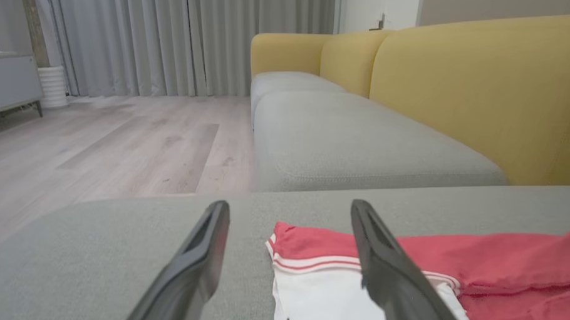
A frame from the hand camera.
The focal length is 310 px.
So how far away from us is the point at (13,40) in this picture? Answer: 262.4 cm
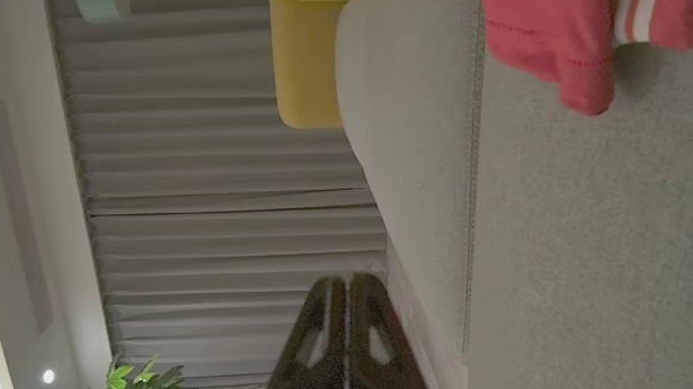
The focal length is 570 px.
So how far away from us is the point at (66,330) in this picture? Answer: 396.4 cm
